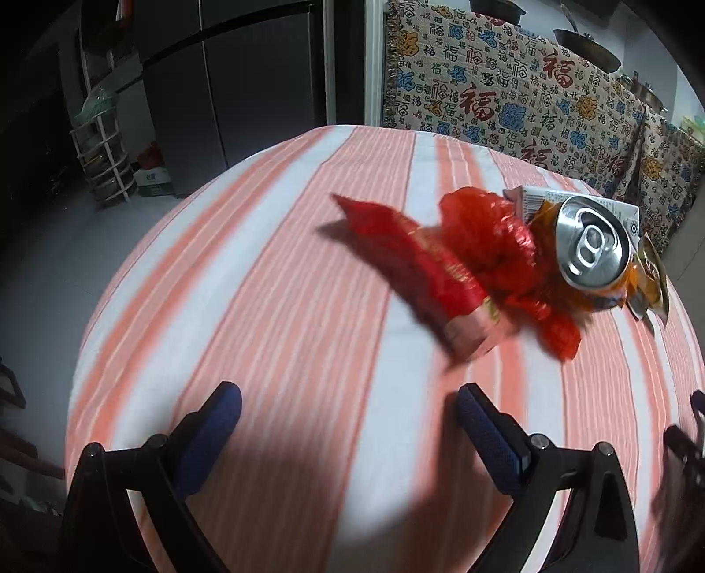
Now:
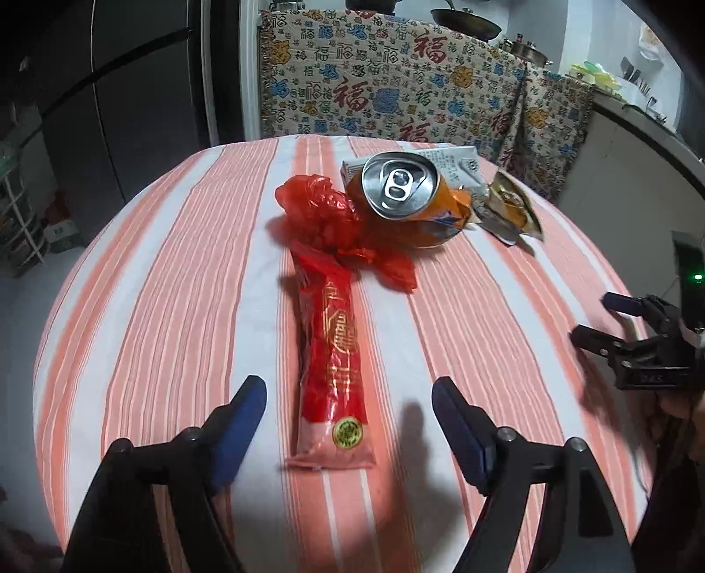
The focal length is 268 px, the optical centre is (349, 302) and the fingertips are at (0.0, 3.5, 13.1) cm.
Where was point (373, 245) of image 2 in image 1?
[548, 300]
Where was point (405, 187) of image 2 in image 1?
[596, 251]
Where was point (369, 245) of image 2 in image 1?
[542, 300]
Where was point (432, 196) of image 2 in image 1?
[621, 274]
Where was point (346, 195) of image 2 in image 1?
[530, 232]
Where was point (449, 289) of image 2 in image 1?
[594, 367]
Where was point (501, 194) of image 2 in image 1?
[644, 263]
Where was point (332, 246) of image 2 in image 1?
[503, 288]
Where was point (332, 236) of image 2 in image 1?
[505, 277]
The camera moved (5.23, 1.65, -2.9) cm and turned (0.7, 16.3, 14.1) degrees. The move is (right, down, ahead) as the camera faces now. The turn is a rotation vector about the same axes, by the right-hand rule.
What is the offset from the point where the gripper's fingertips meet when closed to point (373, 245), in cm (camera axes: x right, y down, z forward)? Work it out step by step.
Same point in image 1: (548, 300)
Lens distortion: too large to triangulate
Estimated depth ≈ 17.6 cm
Right of the camera = (x − centre x) × depth / focal length = (373 − 349) × 17.6 / 268 = 1.6 cm
Down from the camera = (y − centre y) × depth / focal length = (245 − 302) × 17.6 / 268 = -3.7 cm
From the fingertips = (right, down, depth) − fingertips = (1.6, -3.7, 17.6) − (0.0, 3.5, 13.1) = (1.6, -7.2, 4.5) cm
If I closed now, would that point be between the fingertips? no
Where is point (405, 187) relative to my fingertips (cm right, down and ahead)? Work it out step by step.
Same point in image 1: (596, 251)
Lens distortion: too large to triangulate
Estimated depth ≈ 14.9 cm
Right of the camera ≈ 3.4 cm
Down from the camera ≈ -7.0 cm
From the fingertips = (right, down, depth) − fingertips = (3.4, -7.0, 14.9) − (0.0, 3.5, 13.1) = (3.4, -10.5, 1.8) cm
If I closed now, would that point be between the fingertips? no
